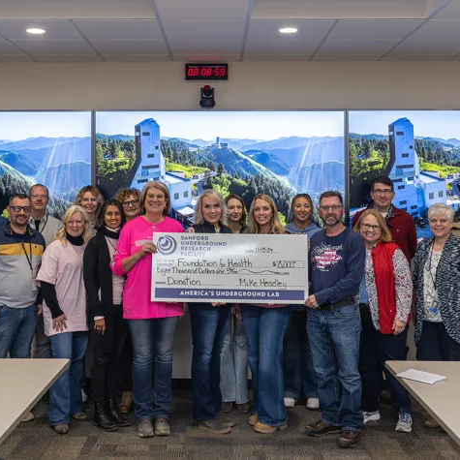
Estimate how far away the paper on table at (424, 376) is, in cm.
242.8
